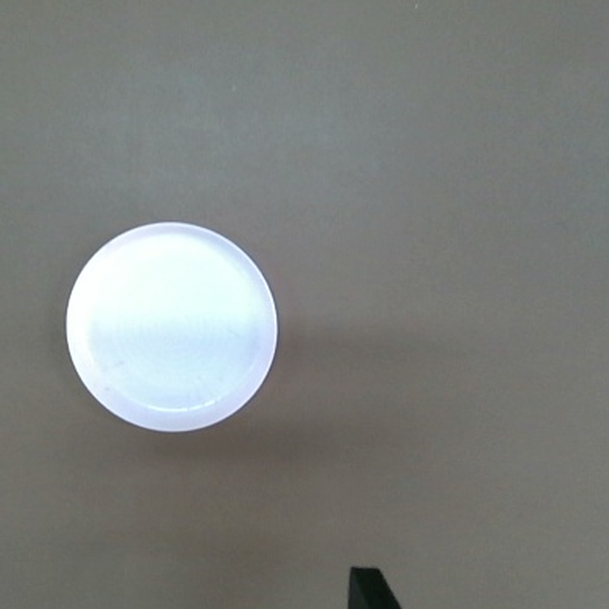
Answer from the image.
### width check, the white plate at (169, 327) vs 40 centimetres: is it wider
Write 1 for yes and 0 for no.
0

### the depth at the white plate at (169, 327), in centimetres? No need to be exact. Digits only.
55

